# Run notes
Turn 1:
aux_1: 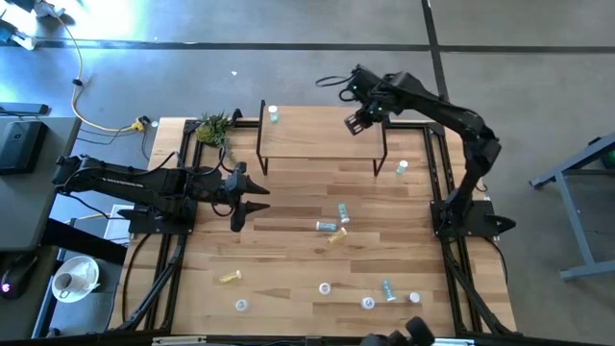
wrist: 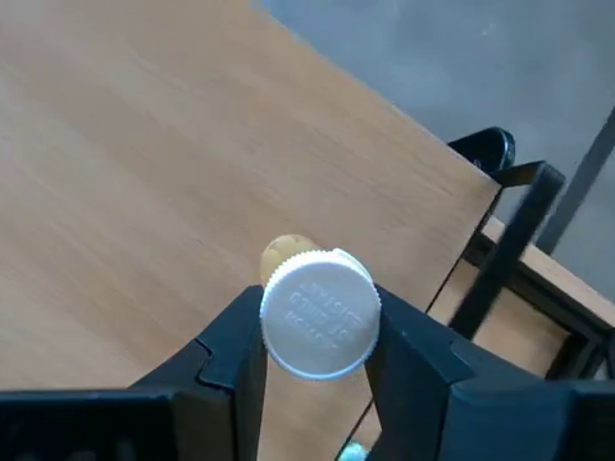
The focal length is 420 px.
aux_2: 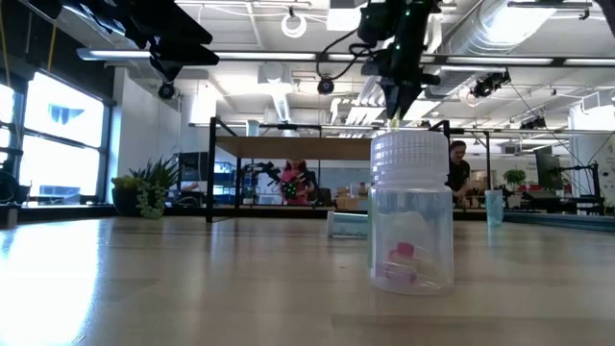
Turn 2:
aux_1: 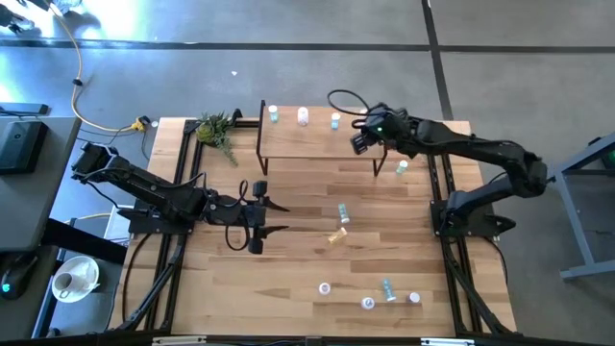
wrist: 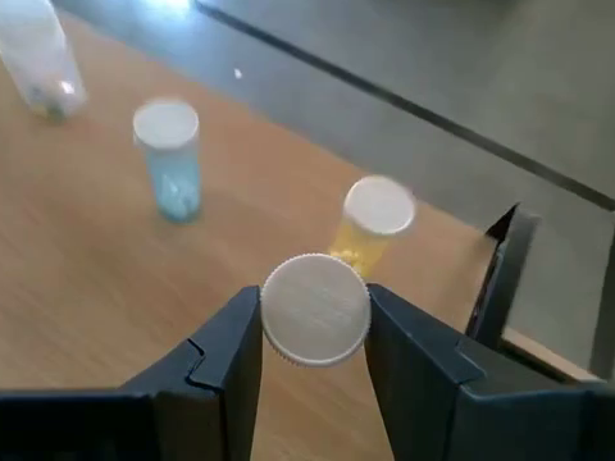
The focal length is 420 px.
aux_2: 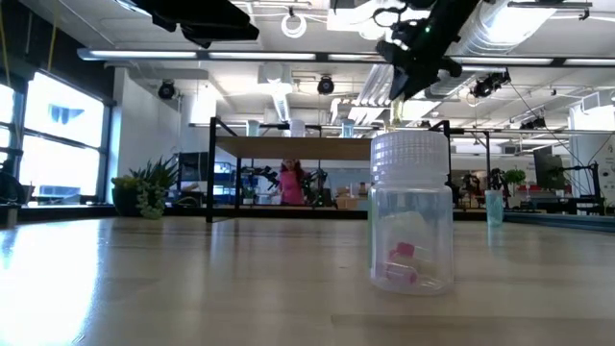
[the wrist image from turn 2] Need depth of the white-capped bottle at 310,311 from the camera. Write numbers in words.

ten centimetres

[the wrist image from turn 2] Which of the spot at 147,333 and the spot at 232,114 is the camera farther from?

the spot at 232,114

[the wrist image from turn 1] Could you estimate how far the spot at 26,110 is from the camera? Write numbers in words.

fifteen centimetres

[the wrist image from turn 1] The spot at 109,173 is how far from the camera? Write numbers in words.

sixteen centimetres

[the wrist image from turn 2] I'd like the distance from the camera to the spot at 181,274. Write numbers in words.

twenty centimetres

